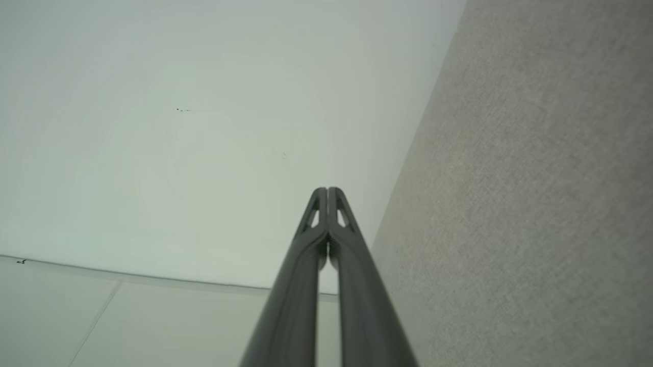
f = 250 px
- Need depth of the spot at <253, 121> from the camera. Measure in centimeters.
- 61.6 cm.
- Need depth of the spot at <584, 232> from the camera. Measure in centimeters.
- 12.9 cm.
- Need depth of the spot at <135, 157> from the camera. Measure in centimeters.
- 68.2 cm.
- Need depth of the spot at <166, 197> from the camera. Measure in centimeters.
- 75.5 cm.
